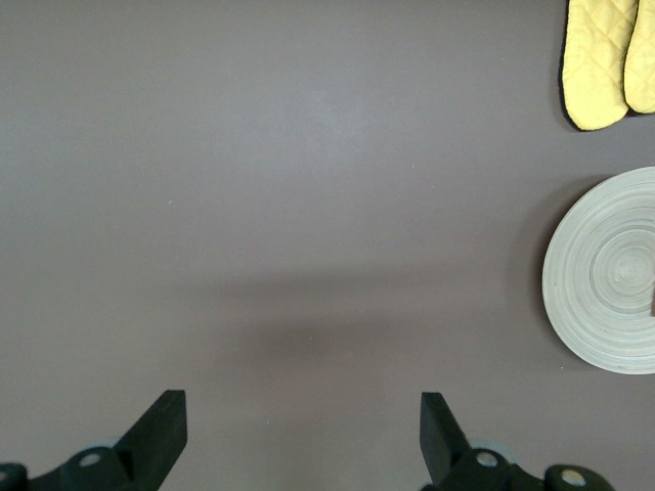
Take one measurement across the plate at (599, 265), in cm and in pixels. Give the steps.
Actual size ≈ 26.8 cm
Edge pixels: (598, 185), (598, 366)
Size in the image = 366 - 185 = 181 px
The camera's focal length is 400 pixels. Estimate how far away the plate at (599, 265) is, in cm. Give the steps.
Depth = focal length · actual size / size in the image = 400 · 26.8 / 181 = 59.2 cm
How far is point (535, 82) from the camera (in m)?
0.539
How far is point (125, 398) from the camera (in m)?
0.598
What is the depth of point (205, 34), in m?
0.518
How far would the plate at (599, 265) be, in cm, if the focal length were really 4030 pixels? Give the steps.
Depth = focal length · actual size / size in the image = 4030 · 26.8 / 181 = 596.7 cm
